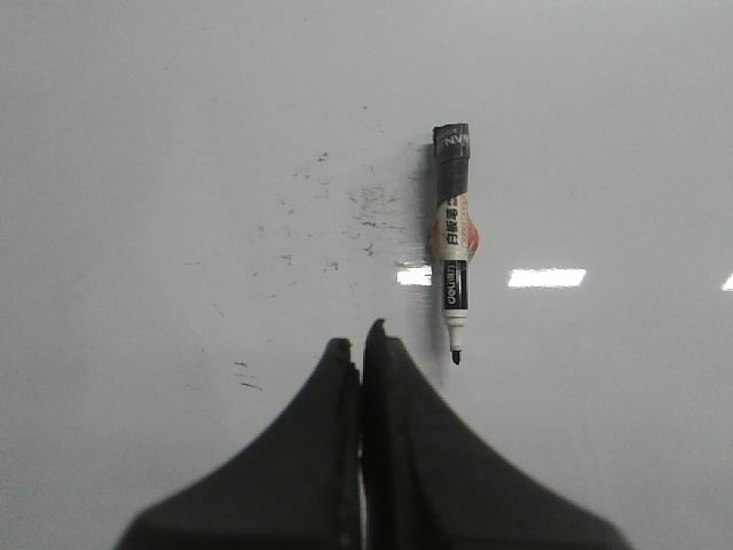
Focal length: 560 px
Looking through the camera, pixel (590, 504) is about 33 centimetres away.
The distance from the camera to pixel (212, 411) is 34 centimetres.
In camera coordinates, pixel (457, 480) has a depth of 7 centimetres.
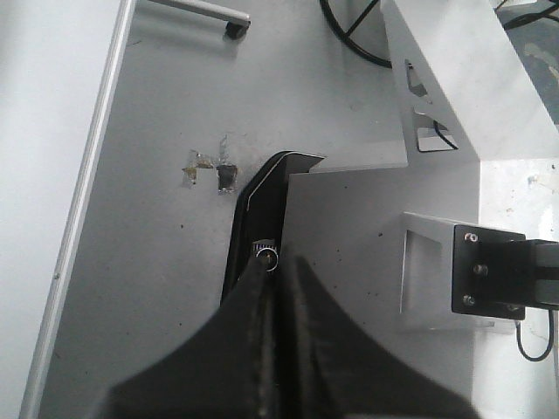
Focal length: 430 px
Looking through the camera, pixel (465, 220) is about 50 centimetres away.
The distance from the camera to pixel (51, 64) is 35 centimetres.
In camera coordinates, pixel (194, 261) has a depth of 107 centimetres.
